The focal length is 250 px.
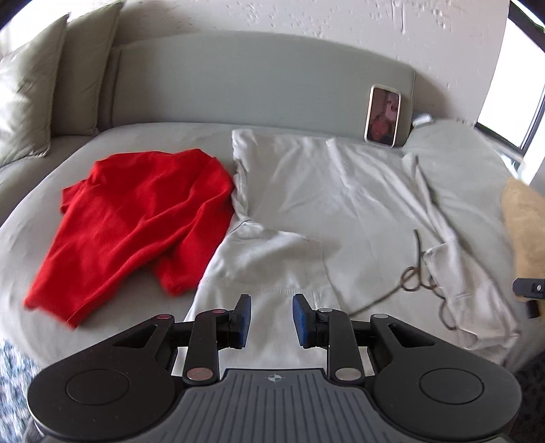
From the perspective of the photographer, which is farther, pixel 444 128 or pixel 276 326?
pixel 444 128

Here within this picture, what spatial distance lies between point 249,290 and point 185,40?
677 millimetres

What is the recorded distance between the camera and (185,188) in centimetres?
32.0

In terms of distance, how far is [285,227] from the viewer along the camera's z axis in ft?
0.989

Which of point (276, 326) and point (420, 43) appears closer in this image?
point (276, 326)

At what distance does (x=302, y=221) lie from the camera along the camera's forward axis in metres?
0.313

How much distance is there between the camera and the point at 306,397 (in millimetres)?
52

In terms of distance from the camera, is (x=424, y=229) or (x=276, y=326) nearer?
(x=276, y=326)

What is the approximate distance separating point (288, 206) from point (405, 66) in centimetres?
54.3

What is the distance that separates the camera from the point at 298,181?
1.308 feet

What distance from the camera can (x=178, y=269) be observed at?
0.227 m

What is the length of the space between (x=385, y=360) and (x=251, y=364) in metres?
0.125

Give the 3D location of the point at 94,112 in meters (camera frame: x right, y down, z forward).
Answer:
(-0.528, -0.372, 0.527)

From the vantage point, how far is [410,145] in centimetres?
55.2

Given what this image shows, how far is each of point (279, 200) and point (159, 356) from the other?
0.298 metres

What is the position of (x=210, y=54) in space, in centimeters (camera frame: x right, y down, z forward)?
(-17.2, -47.7, 50.8)

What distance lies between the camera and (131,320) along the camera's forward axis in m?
0.190

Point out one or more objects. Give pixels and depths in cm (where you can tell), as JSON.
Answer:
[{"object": "couch", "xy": [40, 217]}, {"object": "phone", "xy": [383, 116], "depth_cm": 54.4}, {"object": "pale grey hoodie", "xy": [306, 203], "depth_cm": 34.8}]
